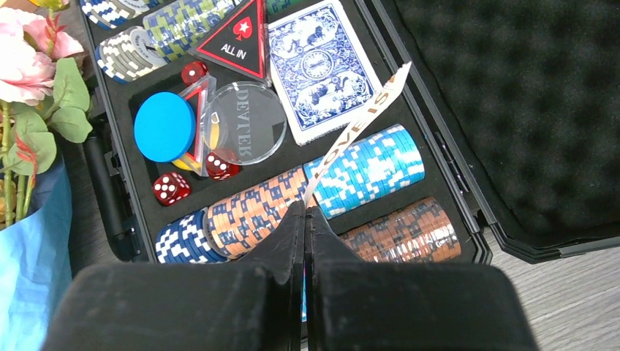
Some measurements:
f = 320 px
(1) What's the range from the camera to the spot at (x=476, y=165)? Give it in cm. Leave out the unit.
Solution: 20.0
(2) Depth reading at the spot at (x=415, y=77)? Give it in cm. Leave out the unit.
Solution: 20.7
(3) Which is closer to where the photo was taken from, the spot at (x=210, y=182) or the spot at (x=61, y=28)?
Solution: spot at (x=210, y=182)
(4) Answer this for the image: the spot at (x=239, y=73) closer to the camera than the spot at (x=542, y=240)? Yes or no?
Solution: no
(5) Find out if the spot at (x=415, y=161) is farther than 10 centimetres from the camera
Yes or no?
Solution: yes
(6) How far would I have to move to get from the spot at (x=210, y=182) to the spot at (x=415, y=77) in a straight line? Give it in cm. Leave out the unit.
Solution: 15.9
